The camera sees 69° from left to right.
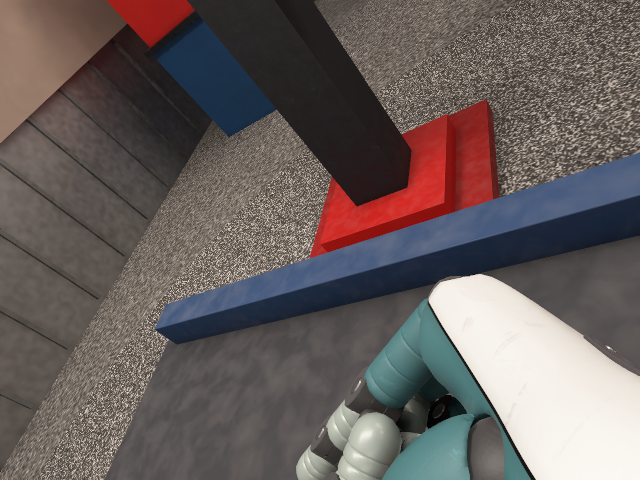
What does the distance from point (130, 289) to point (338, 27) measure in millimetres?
3307

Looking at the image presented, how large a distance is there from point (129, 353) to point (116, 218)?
1.618 meters

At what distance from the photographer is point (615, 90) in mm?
1852

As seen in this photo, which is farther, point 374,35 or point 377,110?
point 374,35

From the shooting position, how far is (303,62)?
1632mm

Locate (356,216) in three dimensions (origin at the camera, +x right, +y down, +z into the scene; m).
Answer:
(0.162, -0.104, 2.057)

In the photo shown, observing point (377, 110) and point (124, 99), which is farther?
point (124, 99)

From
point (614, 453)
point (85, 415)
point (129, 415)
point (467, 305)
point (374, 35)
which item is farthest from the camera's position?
point (374, 35)

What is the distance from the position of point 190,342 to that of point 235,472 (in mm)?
332

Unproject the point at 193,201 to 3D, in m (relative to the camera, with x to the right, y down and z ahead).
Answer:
(-1.110, -0.338, 4.063)

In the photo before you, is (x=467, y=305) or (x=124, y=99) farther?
(x=124, y=99)

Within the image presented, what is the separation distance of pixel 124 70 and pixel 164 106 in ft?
1.663

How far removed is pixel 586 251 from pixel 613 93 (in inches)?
67.15

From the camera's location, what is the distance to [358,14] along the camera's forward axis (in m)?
4.672

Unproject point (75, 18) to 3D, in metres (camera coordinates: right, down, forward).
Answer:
(-2.261, -2.049, 4.280)

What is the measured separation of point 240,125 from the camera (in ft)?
14.813

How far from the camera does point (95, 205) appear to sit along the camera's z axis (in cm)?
400.4

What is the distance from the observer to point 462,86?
2.576 metres

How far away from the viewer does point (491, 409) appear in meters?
0.091

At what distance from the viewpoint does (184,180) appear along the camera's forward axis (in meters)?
4.630

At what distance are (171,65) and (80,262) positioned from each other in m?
1.900

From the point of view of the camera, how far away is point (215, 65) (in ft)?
13.376

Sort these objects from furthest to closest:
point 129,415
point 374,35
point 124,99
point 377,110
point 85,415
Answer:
point 124,99, point 374,35, point 85,415, point 129,415, point 377,110
